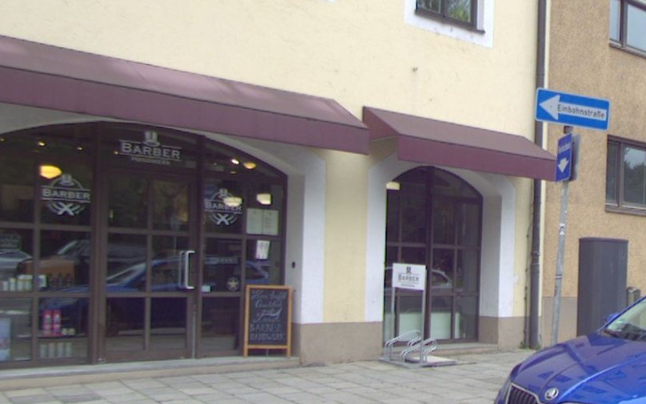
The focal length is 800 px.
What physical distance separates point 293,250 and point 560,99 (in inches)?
164

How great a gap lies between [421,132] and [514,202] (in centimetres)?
274

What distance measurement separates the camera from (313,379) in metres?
8.66

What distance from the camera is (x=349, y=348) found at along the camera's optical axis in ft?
33.6

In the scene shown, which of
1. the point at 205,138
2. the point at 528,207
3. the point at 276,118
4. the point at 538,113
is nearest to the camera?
the point at 538,113

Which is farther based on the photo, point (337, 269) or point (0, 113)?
point (337, 269)

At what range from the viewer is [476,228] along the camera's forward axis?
12.3m

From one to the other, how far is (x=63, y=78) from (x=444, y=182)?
6.96m

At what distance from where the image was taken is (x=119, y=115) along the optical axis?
26.5 feet

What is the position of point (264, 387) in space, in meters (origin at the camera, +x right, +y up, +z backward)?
(-0.58, -1.81, -8.20)

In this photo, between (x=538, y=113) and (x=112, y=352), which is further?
(x=112, y=352)

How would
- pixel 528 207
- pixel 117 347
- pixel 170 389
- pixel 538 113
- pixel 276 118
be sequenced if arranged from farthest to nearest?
pixel 528 207 > pixel 117 347 > pixel 276 118 > pixel 170 389 > pixel 538 113

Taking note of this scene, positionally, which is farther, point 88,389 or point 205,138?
point 205,138

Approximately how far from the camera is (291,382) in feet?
27.9

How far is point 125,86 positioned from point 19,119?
1120 mm

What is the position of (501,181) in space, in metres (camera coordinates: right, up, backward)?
(2.69, 0.30, -11.84)

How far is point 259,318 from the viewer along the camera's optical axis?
987 cm

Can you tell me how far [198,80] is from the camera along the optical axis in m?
8.97

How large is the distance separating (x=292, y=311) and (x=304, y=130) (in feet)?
7.49

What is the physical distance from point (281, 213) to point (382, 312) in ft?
5.90

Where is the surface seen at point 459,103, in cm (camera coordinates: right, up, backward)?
(196, 137, -1143)

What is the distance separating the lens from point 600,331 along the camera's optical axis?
5717 mm

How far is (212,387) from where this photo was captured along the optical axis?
8226 millimetres
